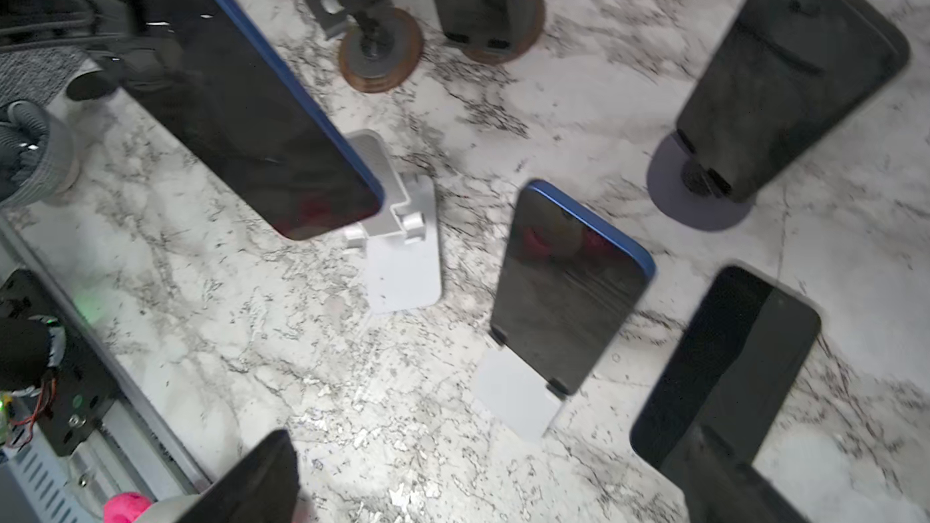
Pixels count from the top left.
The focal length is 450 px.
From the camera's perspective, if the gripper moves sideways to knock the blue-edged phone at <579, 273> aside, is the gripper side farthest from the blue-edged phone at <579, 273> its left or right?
left
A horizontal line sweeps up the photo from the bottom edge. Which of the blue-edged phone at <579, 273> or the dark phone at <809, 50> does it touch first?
the blue-edged phone
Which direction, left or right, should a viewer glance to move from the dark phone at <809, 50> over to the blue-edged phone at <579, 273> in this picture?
left
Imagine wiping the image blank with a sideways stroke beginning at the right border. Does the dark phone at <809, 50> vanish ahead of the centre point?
yes
